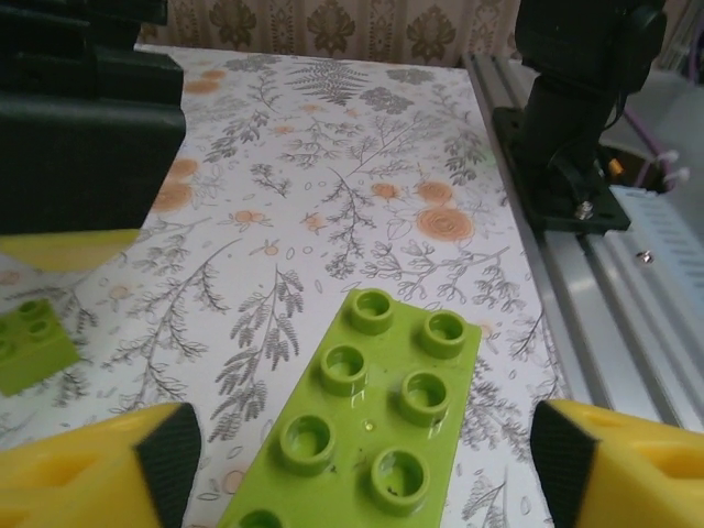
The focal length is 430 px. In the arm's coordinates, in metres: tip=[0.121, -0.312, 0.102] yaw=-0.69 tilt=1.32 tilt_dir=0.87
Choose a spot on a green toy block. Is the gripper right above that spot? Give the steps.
Green toy block: at (358, 450)
Spot straight below the gripper: (363, 421)
Error right in the picture ≈ -0.001 m
Error up in the picture ≈ -0.014 m
Picture right, in the arm's axes = (cos(yaw), sin(yaw)) = (cos(-0.69), sin(-0.69)) = (0.771, -0.637)
Picture up, in the arm's axes = (-sin(yaw), cos(yaw)) = (0.637, 0.771)
Move = error right · picture right + error up · picture up = -0.001 · (0.771, -0.637) + (-0.014) · (0.637, 0.771) = (-0.010, -0.010) m
New position = tip + move = (0.121, -0.312) + (-0.010, -0.010) = (0.111, -0.322) m
Distance to move = √((-0.010)² + (-0.010)²) = 0.014 m
Lined up (within 0.02 m)? 0.014 < 0.02, so yes
